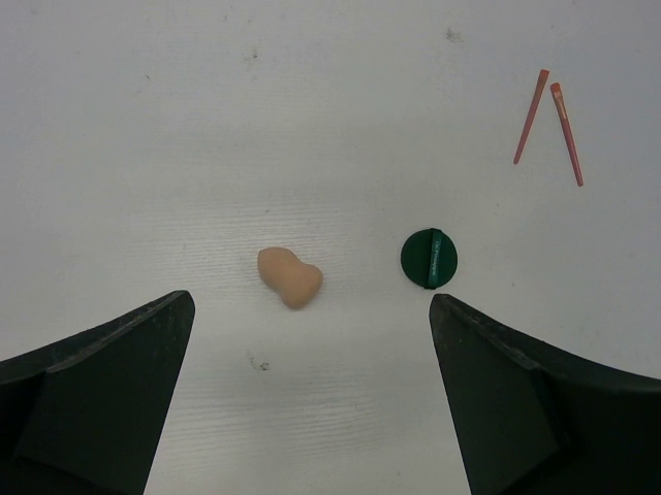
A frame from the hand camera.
Is the dark-green disc at a distance of less than 0.1 m from the tips of the gripper fingers? Return a boolean.

False

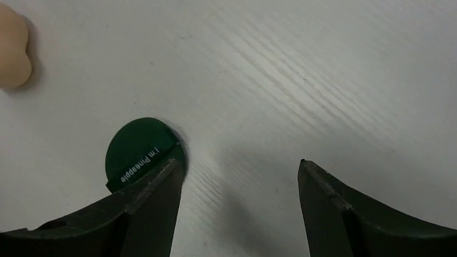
Is the beige sponge at a distance of less than 0.38 m from the tips of the gripper fingers? Return a boolean.

True

